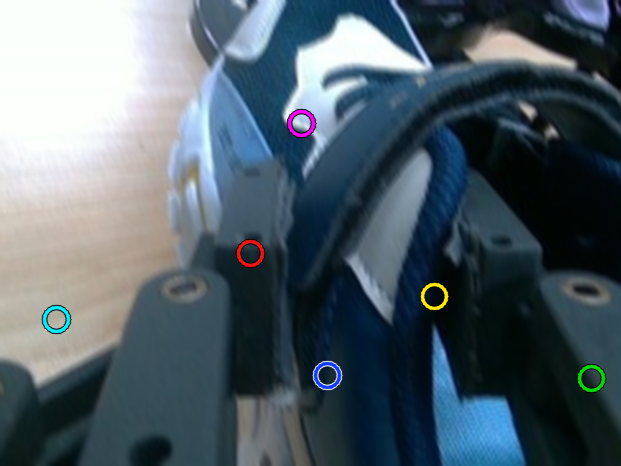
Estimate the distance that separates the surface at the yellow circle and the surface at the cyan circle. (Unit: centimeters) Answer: About 15.9cm, straight-line.
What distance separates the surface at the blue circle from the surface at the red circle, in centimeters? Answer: It comes to 2.4cm.
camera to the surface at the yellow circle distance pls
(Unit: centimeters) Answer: It's 8.6cm away.
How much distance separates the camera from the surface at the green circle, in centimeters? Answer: 5.9cm.
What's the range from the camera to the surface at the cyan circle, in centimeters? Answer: I'd say 19.9cm.
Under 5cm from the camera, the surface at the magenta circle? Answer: No.
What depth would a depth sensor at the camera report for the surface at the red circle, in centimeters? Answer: I'd say 8.2cm.
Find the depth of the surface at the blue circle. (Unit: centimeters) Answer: Roughly 9.0cm.
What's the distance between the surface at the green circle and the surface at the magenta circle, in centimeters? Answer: The distance is about 9.0cm.
